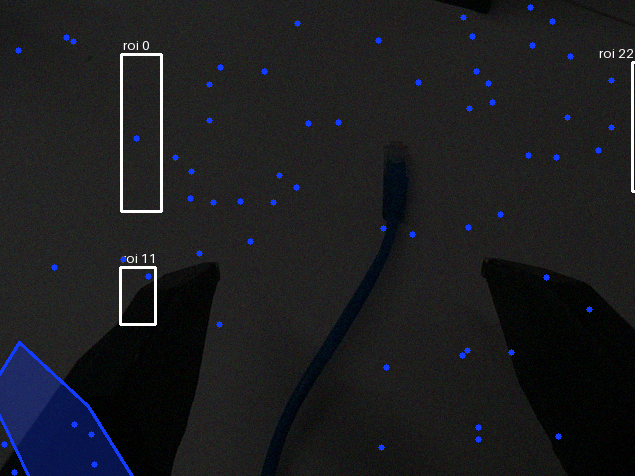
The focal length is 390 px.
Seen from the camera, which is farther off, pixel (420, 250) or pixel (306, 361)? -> When pixel (420, 250) and pixel (306, 361) are compared by camera distance, the farther is pixel (420, 250).
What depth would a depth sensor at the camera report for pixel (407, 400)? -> Looking through the camera, pixel (407, 400) is about 5 inches away.
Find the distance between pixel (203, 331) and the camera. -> Pixel (203, 331) lies at roughly 4 inches from the camera.
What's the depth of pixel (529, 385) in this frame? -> The z-distance from the camera to pixel (529, 385) is 3 inches.
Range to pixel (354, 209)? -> Looking through the camera, pixel (354, 209) is about 7 inches away.
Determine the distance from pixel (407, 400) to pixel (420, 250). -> Pixel (420, 250) lies at a distance from pixel (407, 400) of about 2 inches.
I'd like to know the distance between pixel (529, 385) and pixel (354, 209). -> The distance separating pixel (529, 385) and pixel (354, 209) is roughly 4 inches.
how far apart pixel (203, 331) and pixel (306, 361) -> Pixel (306, 361) lies at a distance from pixel (203, 331) of about 2 inches.
